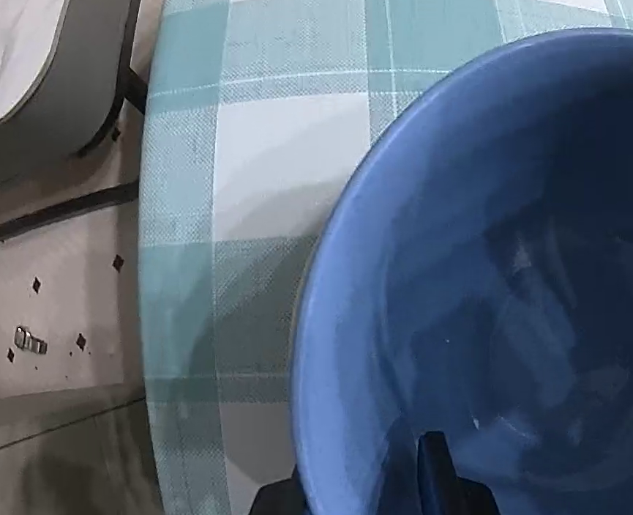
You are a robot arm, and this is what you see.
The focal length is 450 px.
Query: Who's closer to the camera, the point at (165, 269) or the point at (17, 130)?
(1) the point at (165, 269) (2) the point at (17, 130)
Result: 1
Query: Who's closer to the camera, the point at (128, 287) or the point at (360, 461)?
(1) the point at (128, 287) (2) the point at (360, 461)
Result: 2
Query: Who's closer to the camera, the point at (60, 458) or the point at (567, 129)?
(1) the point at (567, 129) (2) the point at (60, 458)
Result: 1
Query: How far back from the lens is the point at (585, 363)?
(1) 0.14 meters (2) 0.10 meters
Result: 1
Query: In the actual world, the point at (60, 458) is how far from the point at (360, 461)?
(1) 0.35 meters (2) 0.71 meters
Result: 1
